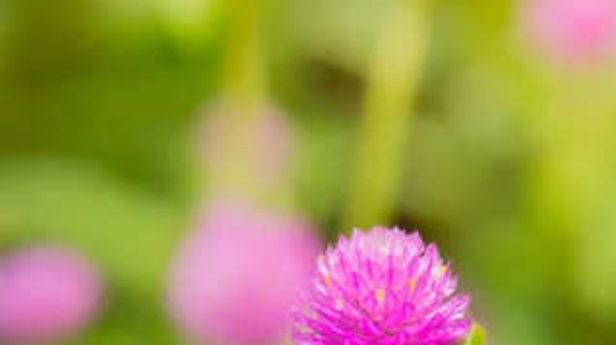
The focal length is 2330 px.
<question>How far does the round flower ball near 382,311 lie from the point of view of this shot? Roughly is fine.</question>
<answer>29 centimeters</answer>
